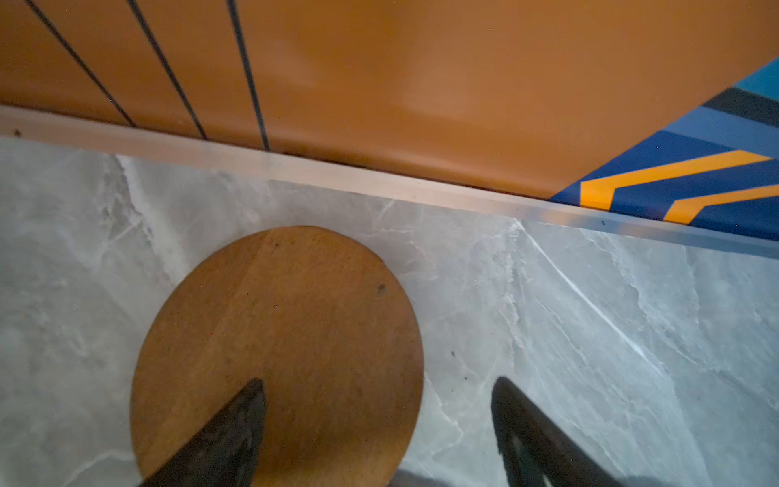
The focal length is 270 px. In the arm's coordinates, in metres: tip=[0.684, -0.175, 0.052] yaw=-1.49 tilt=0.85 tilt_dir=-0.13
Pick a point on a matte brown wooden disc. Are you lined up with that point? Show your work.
Matte brown wooden disc: pixel (278, 328)
Where the gripper would land, going straight down: (366, 389)
Error right in the picture ≈ -0.036 m
Error up in the picture ≈ 0.022 m
Picture right, in the arm's axes = (cos(yaw), sin(yaw)) = (cos(-1.49), sin(-1.49)) = (0.081, -0.997)
Picture up, in the arm's axes = (-sin(yaw), cos(yaw)) = (0.997, 0.081)
Move = error right × picture right + error up × picture up = -0.036 × (0.081, -0.997) + 0.022 × (0.997, 0.081) = (0.019, 0.038) m
Target = tip + move = (0.684, -0.175) + (0.019, 0.038) = (0.703, -0.137) m
Distance to move = √(0.019² + 0.038²) = 0.042 m
Lined up (within 0.02 m)? 0.042 ≥ 0.02, so no
